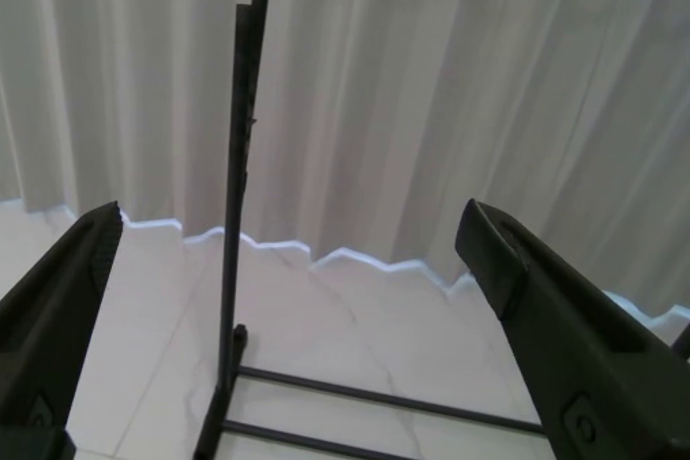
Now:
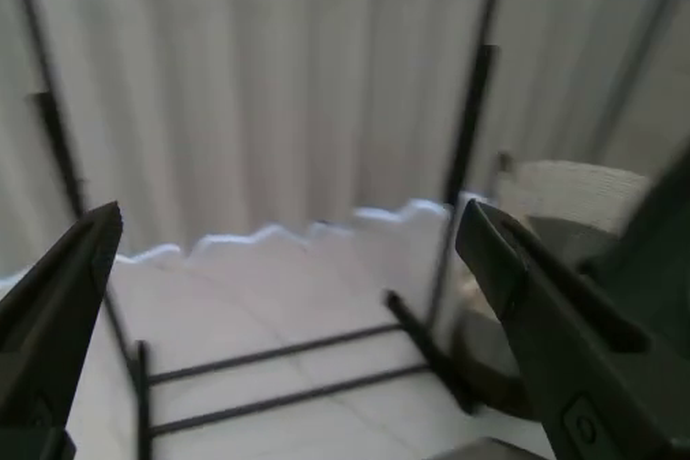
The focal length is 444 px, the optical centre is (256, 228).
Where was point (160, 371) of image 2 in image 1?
[249, 365]
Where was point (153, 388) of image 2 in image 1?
[239, 379]
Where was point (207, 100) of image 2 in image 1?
[396, 101]
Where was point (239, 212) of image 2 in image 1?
[386, 234]
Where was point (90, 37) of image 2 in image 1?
[299, 4]
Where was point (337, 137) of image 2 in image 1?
[533, 184]
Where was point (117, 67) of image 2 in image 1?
[315, 42]
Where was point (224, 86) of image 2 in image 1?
[420, 90]
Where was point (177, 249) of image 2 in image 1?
[307, 250]
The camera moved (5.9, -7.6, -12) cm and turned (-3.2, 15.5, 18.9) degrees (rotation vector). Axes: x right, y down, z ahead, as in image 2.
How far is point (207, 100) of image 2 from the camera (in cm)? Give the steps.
In image 1: (396, 101)
Lens distortion: small
Corrected for the turn = (396, 101) rotated by (3.2, -15.5, -18.9) degrees = (224, 60)
Disparity in y = 60 - 100 = -40 px
Pixels from centre = 60 - 228 = -168 px
Depth = (focal length · move down - pixels from centre · move ahead) / disparity = (444 · (-7.6) - (-168) · (-12)) / (-40) = (-3374.4 - 2016) / (-40) = -5390.4 / (-40) = 134.8 cm
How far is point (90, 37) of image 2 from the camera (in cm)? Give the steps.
In image 1: (299, 4)
Lens distortion: small
Corrected for the turn = (299, 4) rotated by (3.2, -15.5, -18.9) degrees = (95, -18)
Disparity in y = -18 - 37 = -55 px
Pixels from centre = -18 - 228 = -246 px
Depth = (focal length · move down - pixels from centre · move ahead) / disparity = (444 · (-7.6) - (-246) · (-12)) / (-55) = (-3374.4 - 2952) / (-55) = -6326.4 / (-55) = 115.0 cm
